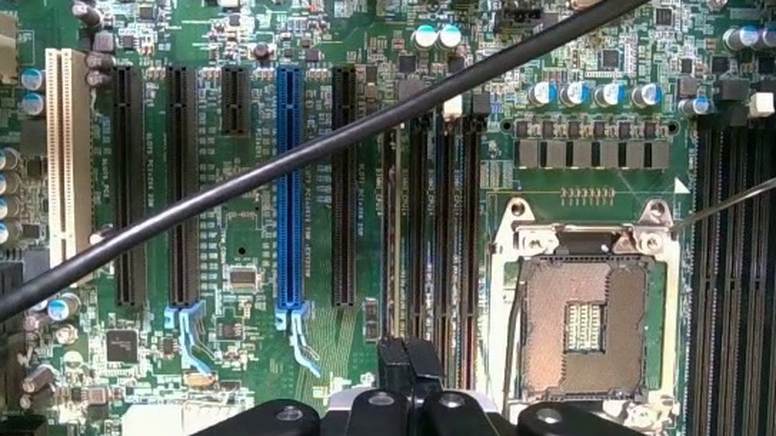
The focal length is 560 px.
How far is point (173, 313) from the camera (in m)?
0.204
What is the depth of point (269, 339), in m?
0.221
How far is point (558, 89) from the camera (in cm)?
21.8
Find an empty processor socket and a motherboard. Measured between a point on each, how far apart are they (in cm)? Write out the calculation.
Empty processor socket: at (585, 328), depth ≈ 22.3 cm
Motherboard: at (250, 2), depth ≈ 21.4 cm
Gap across the image ≈ 18.2 cm
Depth gap = 22.3 − 21.4 = 0.9 cm
Straight-line distance = √(gap across the image² + depth gap²) = √(18.2² + 0.9²) = 18.2 cm
